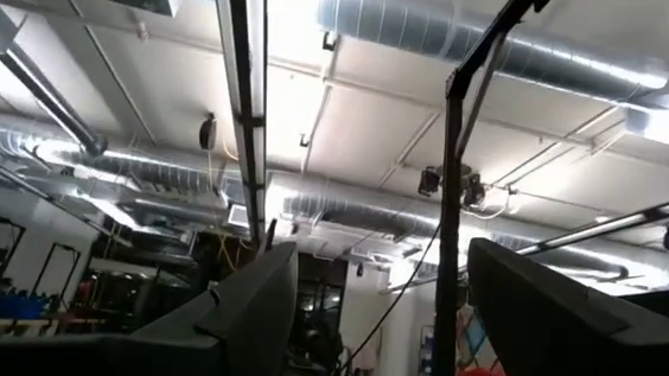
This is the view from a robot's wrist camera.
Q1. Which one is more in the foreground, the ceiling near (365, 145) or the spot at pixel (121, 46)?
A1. The spot at pixel (121, 46), I think.

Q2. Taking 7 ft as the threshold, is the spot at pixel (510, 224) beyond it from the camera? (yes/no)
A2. Yes

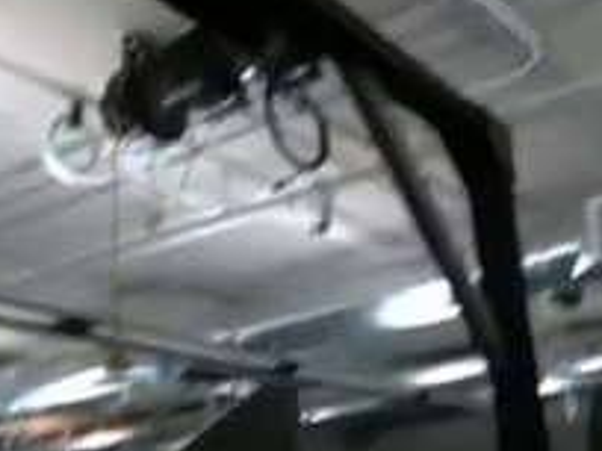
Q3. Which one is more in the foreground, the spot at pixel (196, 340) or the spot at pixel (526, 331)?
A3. The spot at pixel (526, 331), I think.

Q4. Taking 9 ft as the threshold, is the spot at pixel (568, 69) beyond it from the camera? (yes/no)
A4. Yes

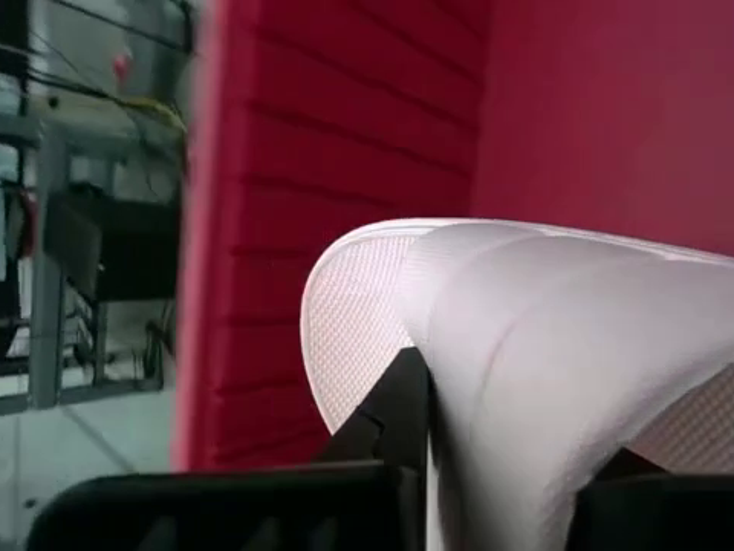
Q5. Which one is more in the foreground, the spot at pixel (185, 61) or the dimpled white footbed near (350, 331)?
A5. The dimpled white footbed near (350, 331), I think.

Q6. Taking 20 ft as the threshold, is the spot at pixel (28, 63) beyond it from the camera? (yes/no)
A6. No

